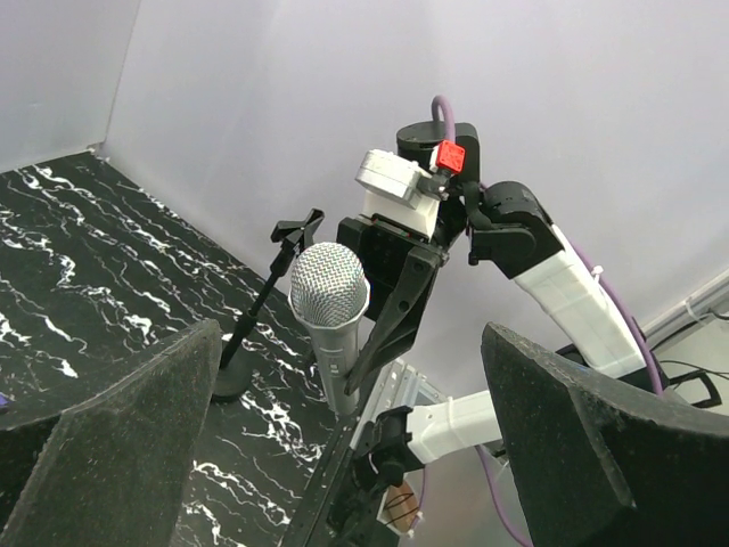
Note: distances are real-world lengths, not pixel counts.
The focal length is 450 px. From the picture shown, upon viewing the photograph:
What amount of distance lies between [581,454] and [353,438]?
28.00 inches

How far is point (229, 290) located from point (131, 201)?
262 mm

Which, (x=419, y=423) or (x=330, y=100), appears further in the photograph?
(x=330, y=100)

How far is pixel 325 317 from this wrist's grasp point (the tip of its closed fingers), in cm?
10.9

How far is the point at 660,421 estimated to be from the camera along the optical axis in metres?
0.067

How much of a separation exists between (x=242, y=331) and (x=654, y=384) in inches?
19.71

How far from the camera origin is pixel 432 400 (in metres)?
0.925

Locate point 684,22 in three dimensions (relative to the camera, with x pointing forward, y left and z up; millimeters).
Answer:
(543, -403, 314)

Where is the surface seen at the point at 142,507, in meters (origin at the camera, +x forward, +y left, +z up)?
(0.095, 0.046, -0.050)

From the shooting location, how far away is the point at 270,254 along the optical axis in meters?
0.912

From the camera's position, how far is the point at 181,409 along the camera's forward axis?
11.6 centimetres

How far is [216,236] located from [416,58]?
1.676 feet

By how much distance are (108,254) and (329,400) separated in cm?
55.5

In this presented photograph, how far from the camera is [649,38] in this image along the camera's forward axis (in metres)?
0.560

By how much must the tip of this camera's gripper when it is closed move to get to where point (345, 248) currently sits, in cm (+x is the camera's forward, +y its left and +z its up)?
(10.9, 0.4, 3.4)

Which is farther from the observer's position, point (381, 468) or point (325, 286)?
point (381, 468)

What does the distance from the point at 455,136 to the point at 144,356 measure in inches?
12.15

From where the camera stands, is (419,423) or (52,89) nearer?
(419,423)

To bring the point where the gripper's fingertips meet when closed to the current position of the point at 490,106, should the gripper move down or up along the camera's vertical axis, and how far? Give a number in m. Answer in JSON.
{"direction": "up", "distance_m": 0.270}

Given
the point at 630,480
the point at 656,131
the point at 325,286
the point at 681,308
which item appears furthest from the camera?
the point at 681,308

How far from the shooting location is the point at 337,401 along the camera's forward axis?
1.225ft

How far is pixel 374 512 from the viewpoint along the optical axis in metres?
0.667

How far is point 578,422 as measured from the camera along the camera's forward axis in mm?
87

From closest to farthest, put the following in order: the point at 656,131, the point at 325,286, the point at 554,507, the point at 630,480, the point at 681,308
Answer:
1. the point at 630,480
2. the point at 554,507
3. the point at 325,286
4. the point at 656,131
5. the point at 681,308

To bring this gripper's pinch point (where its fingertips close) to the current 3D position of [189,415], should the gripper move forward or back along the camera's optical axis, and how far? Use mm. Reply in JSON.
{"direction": "back", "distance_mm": 28}

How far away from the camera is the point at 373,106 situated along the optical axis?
0.711 metres

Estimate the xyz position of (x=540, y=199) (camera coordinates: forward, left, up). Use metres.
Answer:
(0.696, -0.289, 0.121)
